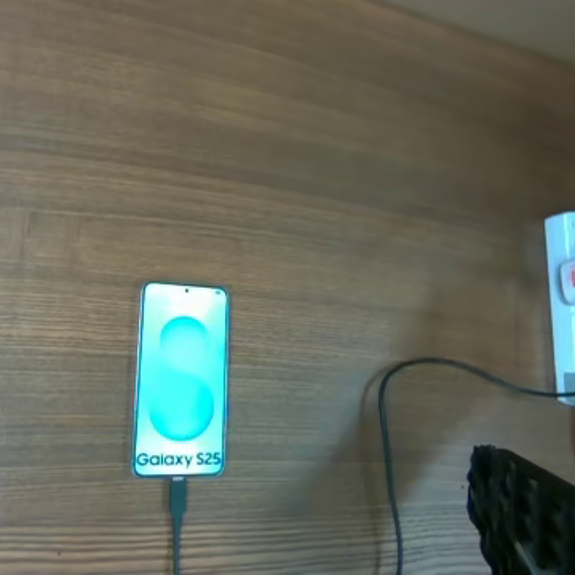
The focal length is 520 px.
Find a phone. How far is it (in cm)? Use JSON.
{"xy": [181, 401], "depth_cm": 39.5}
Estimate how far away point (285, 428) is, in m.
0.427
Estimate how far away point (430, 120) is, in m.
0.544
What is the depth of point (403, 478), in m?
0.457
